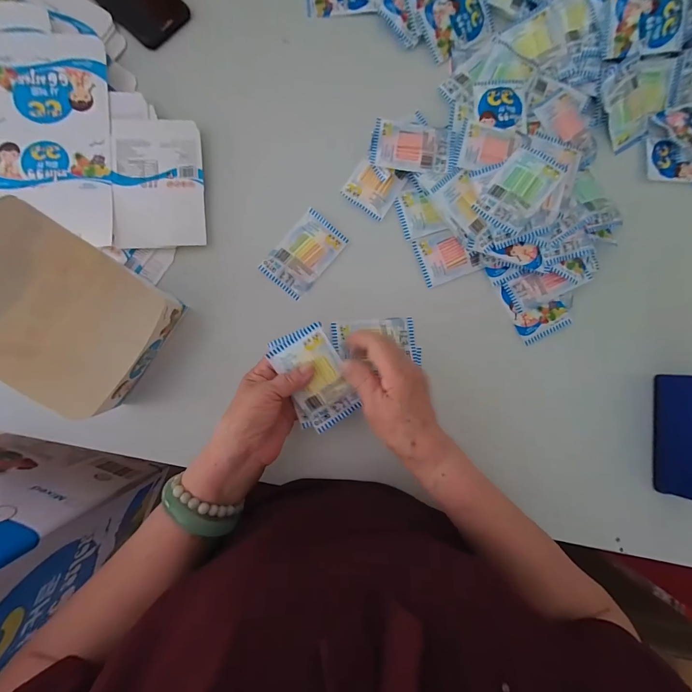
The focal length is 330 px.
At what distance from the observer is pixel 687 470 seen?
1.274 ft

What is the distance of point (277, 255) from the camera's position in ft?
1.34

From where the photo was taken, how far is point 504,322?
16.82 inches

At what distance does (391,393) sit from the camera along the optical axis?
0.29m

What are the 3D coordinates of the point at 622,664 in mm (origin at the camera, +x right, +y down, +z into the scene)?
(183, 211, 216)

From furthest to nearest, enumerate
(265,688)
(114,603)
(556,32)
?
(556,32), (114,603), (265,688)

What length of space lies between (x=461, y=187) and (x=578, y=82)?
0.756ft

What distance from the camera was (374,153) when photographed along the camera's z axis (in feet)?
1.35

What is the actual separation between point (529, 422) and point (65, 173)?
2.148 ft

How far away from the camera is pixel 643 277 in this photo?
0.43m

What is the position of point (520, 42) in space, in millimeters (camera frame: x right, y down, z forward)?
(233, -405, 435)

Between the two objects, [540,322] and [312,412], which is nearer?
[312,412]

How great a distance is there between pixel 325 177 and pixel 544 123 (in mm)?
291

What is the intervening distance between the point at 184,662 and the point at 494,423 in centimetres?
39.2

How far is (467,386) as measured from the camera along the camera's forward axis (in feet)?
1.48

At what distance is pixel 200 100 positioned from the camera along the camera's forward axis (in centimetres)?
40.7

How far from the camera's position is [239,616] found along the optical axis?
0.20 m

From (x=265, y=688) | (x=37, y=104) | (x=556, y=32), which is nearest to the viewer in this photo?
(x=265, y=688)

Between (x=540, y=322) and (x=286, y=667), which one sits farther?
(x=540, y=322)

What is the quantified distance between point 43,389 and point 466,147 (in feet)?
1.96

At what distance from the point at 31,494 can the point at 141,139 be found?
0.45 m

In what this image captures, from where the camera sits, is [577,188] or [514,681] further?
[577,188]

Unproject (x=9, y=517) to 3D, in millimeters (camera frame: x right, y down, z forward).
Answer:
(-362, 184, 350)
